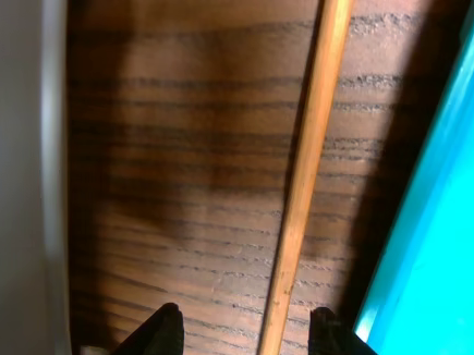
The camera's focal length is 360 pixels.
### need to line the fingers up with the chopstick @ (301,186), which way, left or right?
right

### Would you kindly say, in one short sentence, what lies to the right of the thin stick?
A bright turquoise object is to the right of the stick.

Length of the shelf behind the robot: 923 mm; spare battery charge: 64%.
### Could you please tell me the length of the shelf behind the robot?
923 mm

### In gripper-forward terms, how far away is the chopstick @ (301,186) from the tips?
0.9 inches in the pointing direction.

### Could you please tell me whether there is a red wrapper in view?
No, there isn't.

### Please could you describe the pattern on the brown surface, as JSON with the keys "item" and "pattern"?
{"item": "brown surface", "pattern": "dark wood grain lines"}

